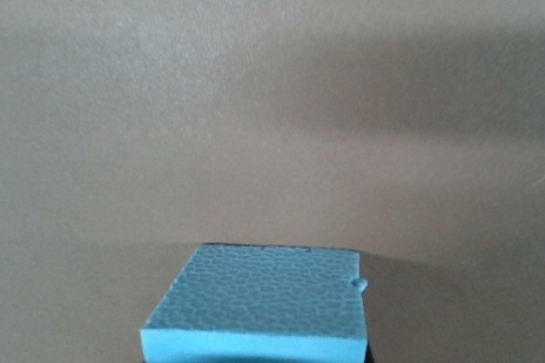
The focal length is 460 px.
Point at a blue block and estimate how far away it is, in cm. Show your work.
Pixel: (255, 335)
Edge pixels: (145, 360), (363, 360)
Apparent size = 363 - 145 = 218 px
Real size ≈ 5.7 cm
Distance = focal length * real size / apparent size = 460 * 5.7 / 218 = 12.0 cm
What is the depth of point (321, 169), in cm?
15.4
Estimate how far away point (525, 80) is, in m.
0.138
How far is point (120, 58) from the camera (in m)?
0.152
